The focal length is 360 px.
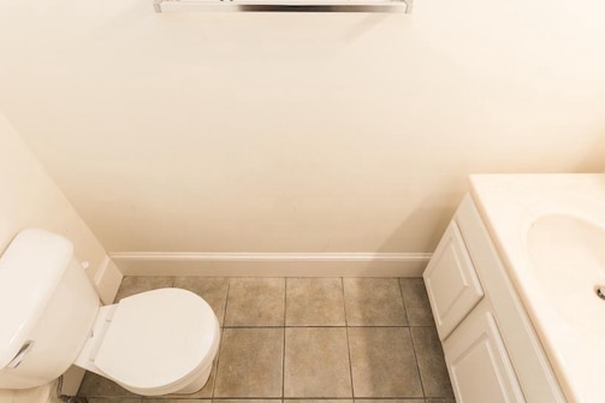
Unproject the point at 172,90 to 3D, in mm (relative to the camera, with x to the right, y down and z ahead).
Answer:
(-381, -325, 1037)

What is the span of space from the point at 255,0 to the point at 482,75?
0.65 metres

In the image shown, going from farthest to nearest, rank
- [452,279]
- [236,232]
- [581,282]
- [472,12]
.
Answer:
[236,232] → [452,279] → [581,282] → [472,12]

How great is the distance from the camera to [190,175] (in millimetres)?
1313

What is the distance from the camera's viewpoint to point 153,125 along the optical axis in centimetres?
114

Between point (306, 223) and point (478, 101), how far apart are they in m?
0.79

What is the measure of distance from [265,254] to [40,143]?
98 cm

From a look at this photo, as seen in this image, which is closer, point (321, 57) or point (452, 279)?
point (321, 57)

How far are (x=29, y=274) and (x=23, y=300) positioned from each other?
8cm

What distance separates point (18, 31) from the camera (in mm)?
897

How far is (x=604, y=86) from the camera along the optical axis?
103 cm

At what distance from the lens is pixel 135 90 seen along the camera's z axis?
3.40ft

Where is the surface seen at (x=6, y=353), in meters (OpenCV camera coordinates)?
(-0.73, 0.37, 0.89)

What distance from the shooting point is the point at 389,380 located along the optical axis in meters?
1.53

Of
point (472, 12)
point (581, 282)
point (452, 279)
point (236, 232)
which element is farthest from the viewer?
point (236, 232)

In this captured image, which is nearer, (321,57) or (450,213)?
(321,57)

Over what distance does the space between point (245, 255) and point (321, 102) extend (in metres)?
0.91

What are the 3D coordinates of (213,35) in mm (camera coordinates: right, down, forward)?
(-231, -431, 915)

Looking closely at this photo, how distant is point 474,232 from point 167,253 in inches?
52.0

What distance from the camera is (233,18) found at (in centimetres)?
89

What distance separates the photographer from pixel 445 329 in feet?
4.67

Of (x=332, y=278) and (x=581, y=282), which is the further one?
(x=332, y=278)

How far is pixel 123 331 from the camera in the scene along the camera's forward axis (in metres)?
1.27
